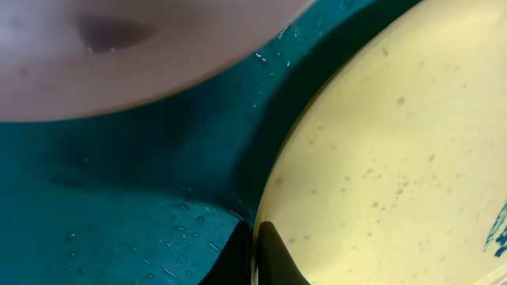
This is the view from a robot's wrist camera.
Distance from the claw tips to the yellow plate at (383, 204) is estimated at 61 millimeters.
